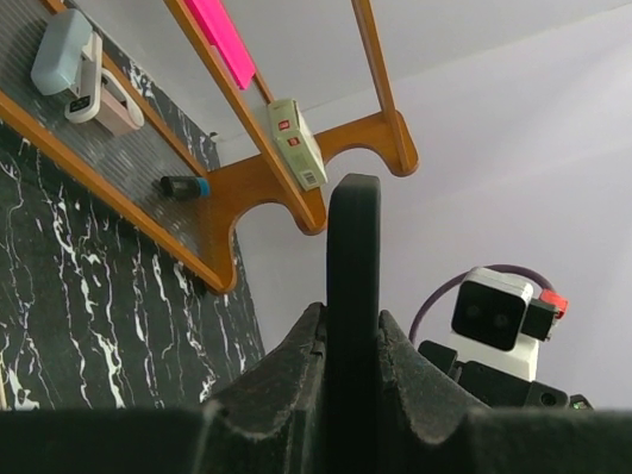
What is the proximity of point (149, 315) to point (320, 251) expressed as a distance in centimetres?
40.0

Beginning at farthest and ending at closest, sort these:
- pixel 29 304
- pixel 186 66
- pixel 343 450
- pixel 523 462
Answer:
pixel 186 66 → pixel 29 304 → pixel 343 450 → pixel 523 462

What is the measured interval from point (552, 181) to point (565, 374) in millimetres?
300

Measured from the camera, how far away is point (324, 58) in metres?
0.823

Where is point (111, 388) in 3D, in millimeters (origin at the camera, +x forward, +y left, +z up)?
(417, 161, -121)

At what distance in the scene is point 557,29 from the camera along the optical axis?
857 millimetres

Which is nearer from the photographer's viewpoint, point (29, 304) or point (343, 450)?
point (343, 450)

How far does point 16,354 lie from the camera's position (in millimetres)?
339

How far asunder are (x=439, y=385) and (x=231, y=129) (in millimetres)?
888

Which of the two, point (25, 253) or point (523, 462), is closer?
point (523, 462)

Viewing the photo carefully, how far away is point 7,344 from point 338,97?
71.3 cm

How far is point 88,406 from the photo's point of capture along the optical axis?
15.20 inches

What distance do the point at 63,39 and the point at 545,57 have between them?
28.86 inches

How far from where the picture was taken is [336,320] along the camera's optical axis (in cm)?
11.5

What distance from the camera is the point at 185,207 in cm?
65.3

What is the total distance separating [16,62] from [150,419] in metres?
0.477

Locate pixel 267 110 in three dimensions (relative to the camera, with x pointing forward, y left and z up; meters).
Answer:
(0.604, 0.054, 0.145)

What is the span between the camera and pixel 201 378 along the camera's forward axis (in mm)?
571

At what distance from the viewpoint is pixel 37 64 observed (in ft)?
1.406

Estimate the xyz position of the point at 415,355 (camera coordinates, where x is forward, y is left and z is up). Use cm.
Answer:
(10.3, -2.0, -2.4)

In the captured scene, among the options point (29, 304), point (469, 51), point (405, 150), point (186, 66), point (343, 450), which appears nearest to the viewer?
point (343, 450)

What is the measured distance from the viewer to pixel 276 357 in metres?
0.105

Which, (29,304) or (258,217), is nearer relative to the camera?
(29,304)
